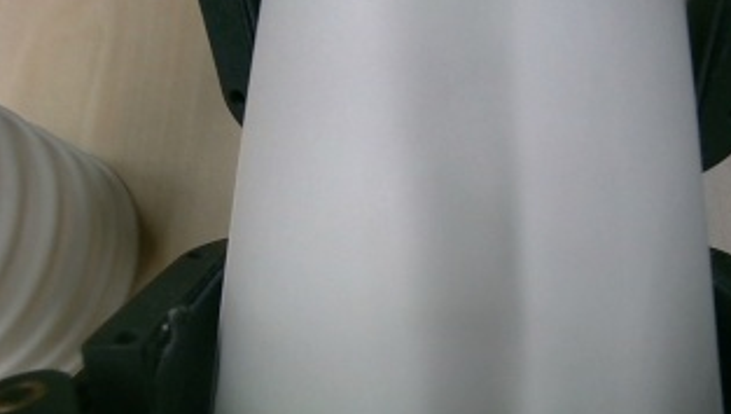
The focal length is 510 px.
How long would a straight line from the spot at pixel (692, 316) to the spot at pixel (47, 73) be (inches)?
9.2 in.
Am I right that the spot at pixel (722, 178) is closer to the camera than the spot at pixel (166, 403), or not? True or false?
False.
I want to know how far the spot at pixel (486, 307) is from the camera. I need it in inches.
2.0 in.
